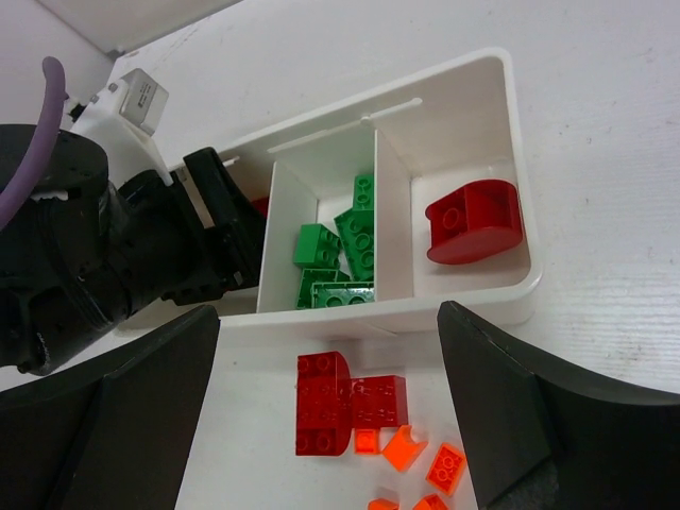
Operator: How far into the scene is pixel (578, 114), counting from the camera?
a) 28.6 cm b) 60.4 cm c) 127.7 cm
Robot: a) 28.6 cm
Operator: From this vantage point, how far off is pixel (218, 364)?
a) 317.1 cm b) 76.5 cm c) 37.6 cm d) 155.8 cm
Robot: c) 37.6 cm
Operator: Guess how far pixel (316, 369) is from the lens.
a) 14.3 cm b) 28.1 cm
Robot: b) 28.1 cm
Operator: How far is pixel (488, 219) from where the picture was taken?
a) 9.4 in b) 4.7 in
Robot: a) 9.4 in
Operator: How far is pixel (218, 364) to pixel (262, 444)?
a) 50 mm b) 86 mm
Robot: b) 86 mm
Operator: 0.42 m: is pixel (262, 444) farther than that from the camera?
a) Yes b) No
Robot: b) No
